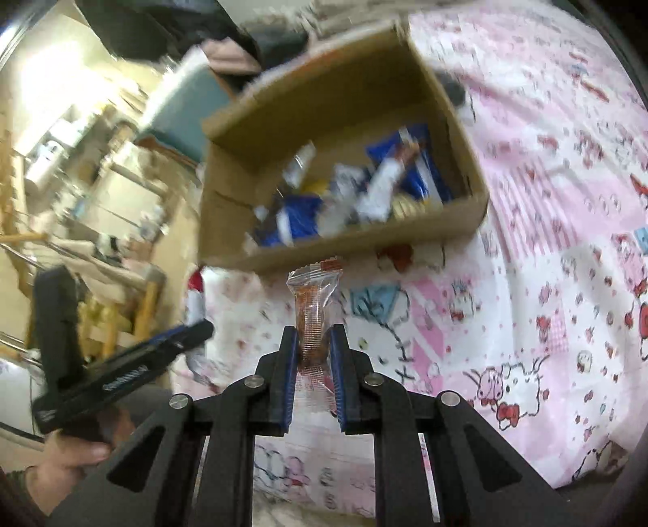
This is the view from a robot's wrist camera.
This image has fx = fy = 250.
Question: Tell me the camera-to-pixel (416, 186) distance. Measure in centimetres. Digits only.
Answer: 20.3

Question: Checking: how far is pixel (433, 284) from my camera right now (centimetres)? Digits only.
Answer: 20.9

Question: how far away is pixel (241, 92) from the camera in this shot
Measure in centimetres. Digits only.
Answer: 80.2

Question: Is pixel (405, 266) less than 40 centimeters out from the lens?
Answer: Yes

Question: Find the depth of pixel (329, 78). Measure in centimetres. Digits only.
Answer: 21.0

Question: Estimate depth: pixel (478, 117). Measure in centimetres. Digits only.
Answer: 22.0

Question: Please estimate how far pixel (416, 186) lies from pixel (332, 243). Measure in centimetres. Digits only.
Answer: 9.6

